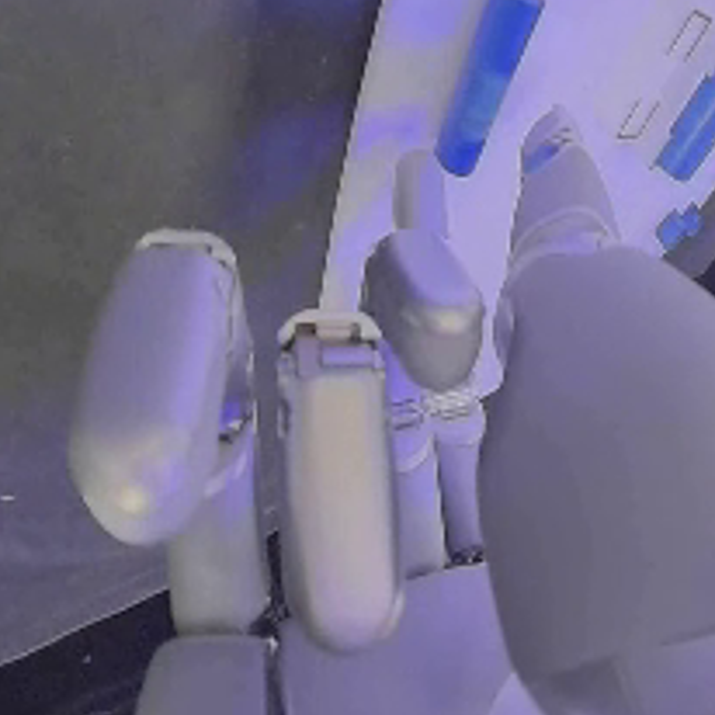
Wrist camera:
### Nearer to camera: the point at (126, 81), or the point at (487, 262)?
the point at (126, 81)

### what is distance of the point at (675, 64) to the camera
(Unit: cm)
about 14.0 centimetres

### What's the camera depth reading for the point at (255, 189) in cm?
about 13.0 centimetres

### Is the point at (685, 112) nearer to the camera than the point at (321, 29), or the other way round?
the point at (321, 29)

